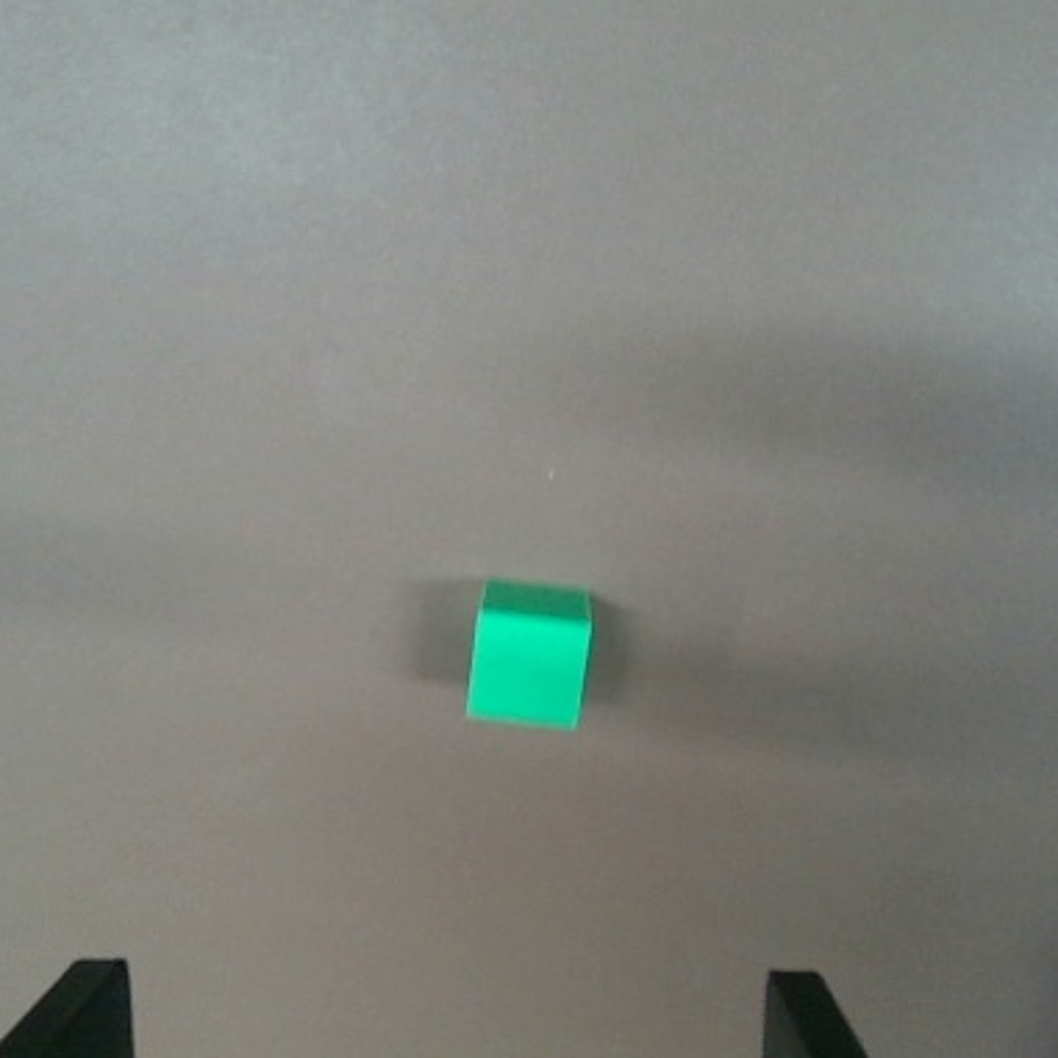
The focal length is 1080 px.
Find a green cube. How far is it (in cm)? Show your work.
Position in the image: (529, 656)
Edges: (521, 724), (539, 586)
Size in pixels = sqrt((539 - 521)^2 + (724 - 586)^2) = 139 px
Physical size: about 4.4 cm
Distance = focal length * physical size / size in pixels = 1080 * 4.4 / 139 = 34.2 cm
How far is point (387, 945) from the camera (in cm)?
39.9
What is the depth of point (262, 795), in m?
0.381
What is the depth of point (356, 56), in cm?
30.3
